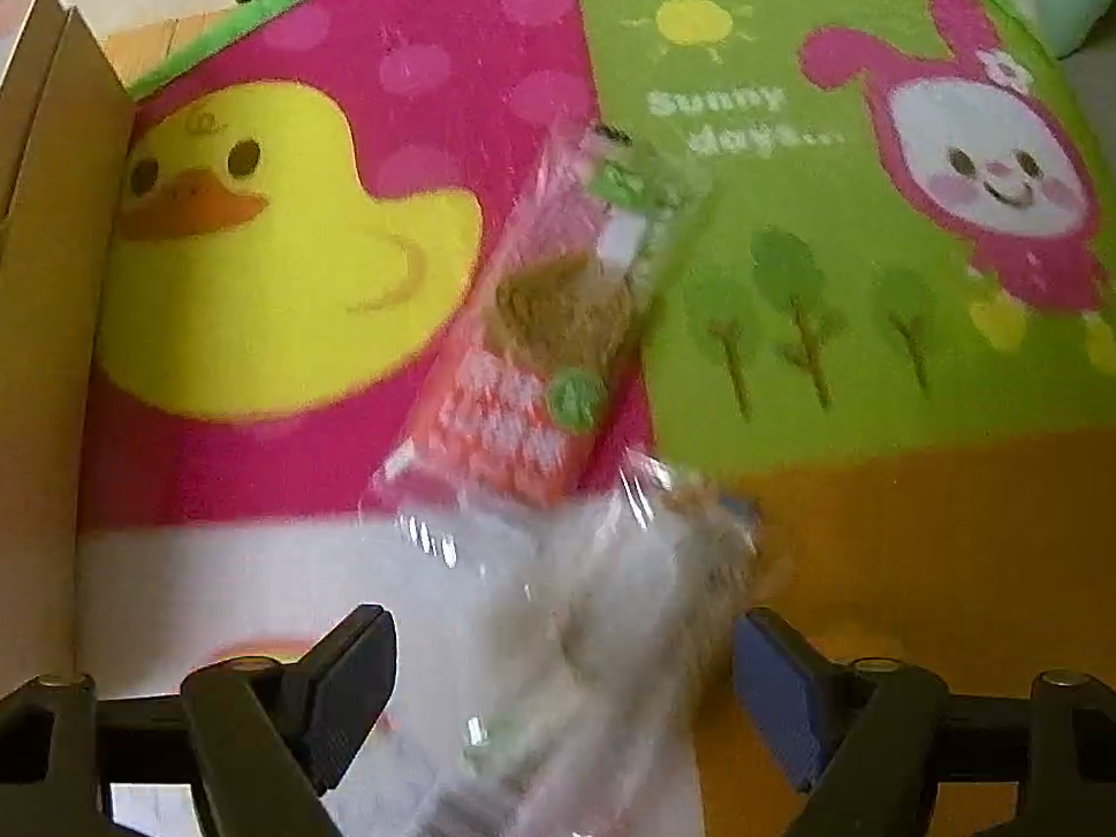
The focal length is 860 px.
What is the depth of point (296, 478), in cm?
20.3
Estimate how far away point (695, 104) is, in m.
0.242
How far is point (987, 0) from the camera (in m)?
0.267
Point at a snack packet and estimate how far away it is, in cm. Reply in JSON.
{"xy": [507, 419], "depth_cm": 19.7}
